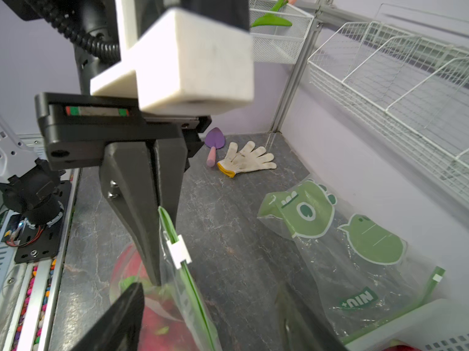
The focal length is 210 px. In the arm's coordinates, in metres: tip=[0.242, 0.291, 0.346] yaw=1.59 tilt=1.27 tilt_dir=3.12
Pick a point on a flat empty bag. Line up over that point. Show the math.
Flat empty bag: pixel (358, 255)
Going straight down, the gripper lands: below the image
Error right in the image ≈ 0.317 m
Error up in the image ≈ 0.157 m
Image right, in the arm's axes = (cos(yaw), sin(yaw)) = (cos(1.59), sin(1.59)) = (-0.019, 1.000)
Image up, in the arm's axes = (-sin(yaw), cos(yaw)) = (-1.000, -0.019)
Move = error right · image right + error up · image up = 0.317 · (-0.019, 1.000) + 0.157 · (-1.000, -0.019) = (-0.163, 0.314) m
Target = tip + move = (0.242, 0.291) + (-0.163, 0.314) = (0.079, 0.605) m
Length of the move = √((-0.163)² + 0.314²) = 0.354 m
Lined up before moving (within 0.02 m)? 0.354 ≥ 0.02, so no
